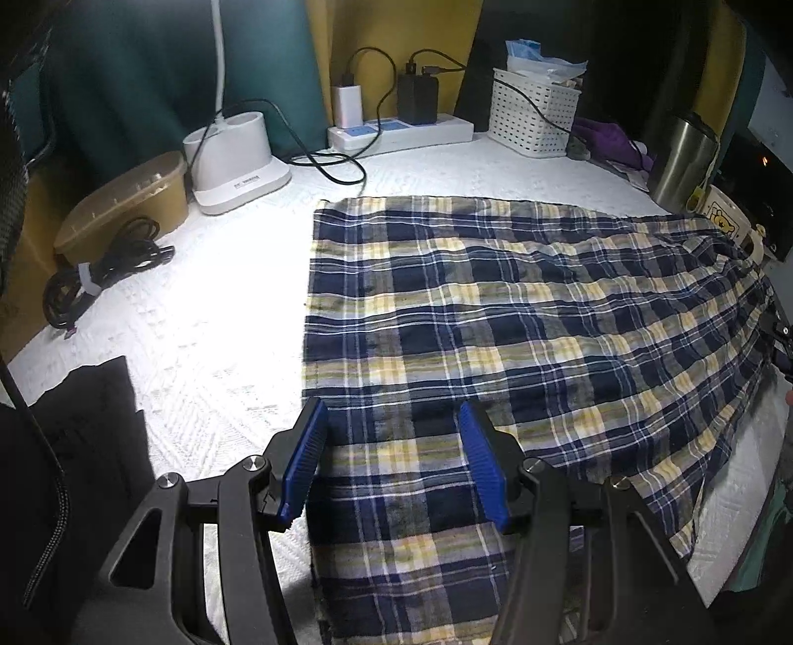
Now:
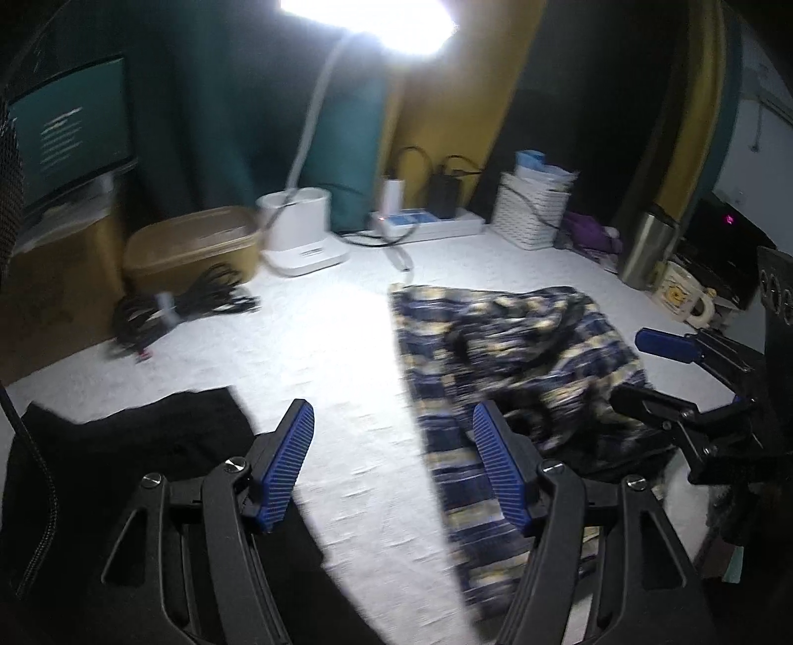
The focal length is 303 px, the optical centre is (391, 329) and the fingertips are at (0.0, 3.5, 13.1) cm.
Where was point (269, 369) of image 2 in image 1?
[165, 330]
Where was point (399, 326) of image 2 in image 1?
[315, 254]
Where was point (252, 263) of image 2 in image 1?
[178, 208]
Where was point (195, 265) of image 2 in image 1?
[111, 225]
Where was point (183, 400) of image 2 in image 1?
[79, 375]
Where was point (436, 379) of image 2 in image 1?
[350, 329]
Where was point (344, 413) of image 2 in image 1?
[225, 381]
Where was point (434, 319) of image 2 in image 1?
[368, 240]
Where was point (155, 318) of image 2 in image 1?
[81, 291]
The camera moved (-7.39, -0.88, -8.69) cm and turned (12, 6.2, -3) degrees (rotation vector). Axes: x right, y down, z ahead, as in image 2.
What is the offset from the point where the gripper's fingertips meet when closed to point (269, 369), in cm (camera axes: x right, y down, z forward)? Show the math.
Match in image 1: (165, 330)
Lens distortion: too large to triangulate
Depth ≈ 23.0 cm
Right of the camera ≈ -9.9 cm
Down from the camera ≈ 3.3 cm
Offset = (right, down, depth) - fingertips = (-9.9, 3.3, 23.0) - (0.0, 3.5, 13.1) = (-9.9, -0.2, 9.9) cm
Would closing now pinch that exact spot? no
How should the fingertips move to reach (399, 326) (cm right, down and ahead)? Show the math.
Match in image 1: (315, 254)
Lens distortion: small
Without the rotation = (315, 254) rotated by (-12, -6.2, 3) degrees = (284, 313)
Disparity in x = 284 - 399 = -115 px
Pixels from centre = 284 - 391 = -107 px
Depth = (focal length * move right - pixels from centre * move ahead) / disparity = (303 * (-7.39) - (-107) * (-8.69)) / (-115) = (-2239.17 - 929.83) / (-115) = -3169 / (-115) = 27.6 cm
Right of the camera = (x - centre x) * depth / focal length = (399 - 391) * 27.6 / 303 = 0.7 cm
Down from the camera = (y - centre y) * depth / focal length = (326 - 329) * 27.6 / 303 = -0.3 cm
Offset = (right, down, depth) - fingertips = (0.7, -0.3, 27.6) - (0.0, 3.5, 13.1) = (0.7, -3.8, 14.5) cm
Would closing now pinch that exact spot? no
